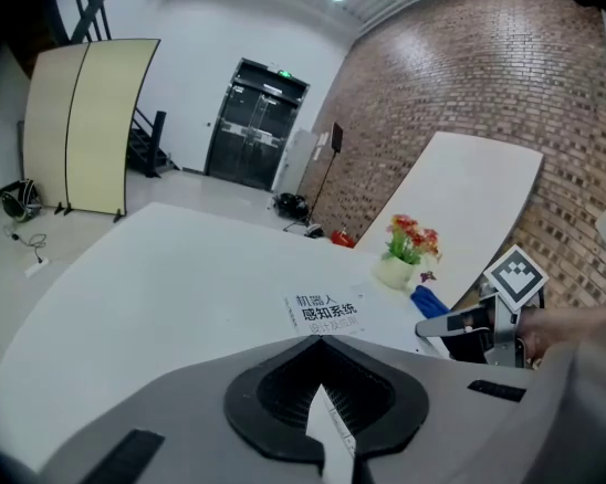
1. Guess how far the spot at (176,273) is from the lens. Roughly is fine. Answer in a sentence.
In this image, the depth of the spot at (176,273) is roughly 20 cm.
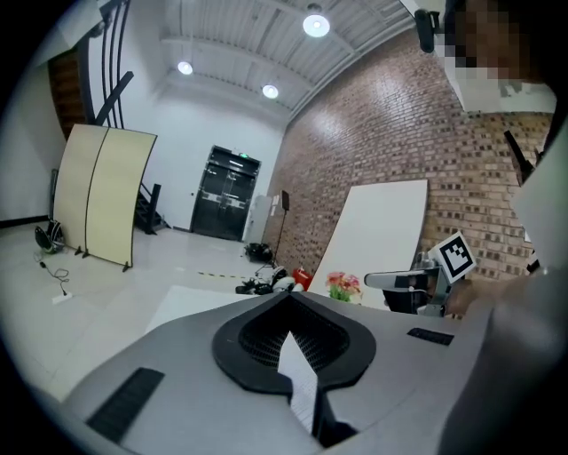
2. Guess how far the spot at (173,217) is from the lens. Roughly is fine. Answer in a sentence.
In this image, the depth of the spot at (173,217) is roughly 379 cm.
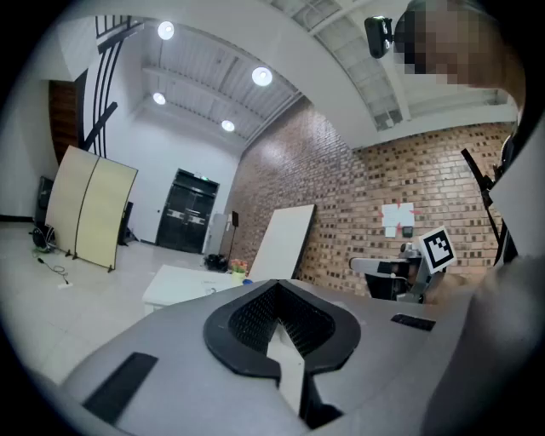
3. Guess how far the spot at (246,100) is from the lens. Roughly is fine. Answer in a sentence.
In this image, the depth of the spot at (246,100) is roughly 388 cm.
